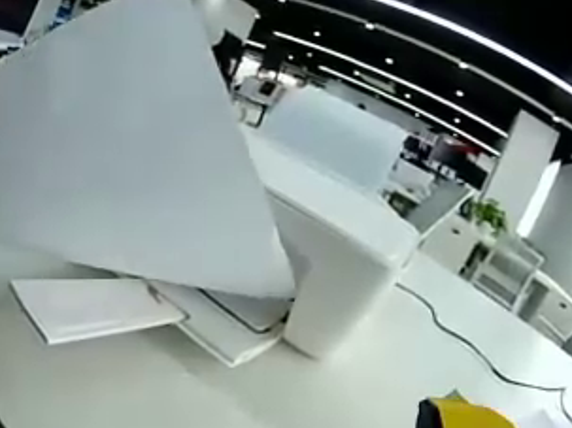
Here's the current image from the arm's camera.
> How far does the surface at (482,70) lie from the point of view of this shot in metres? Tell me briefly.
4.58 m, roughly.
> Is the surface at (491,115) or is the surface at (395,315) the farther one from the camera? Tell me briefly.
I'd go with the surface at (491,115).
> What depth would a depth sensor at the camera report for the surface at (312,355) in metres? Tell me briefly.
0.39 m from the camera.
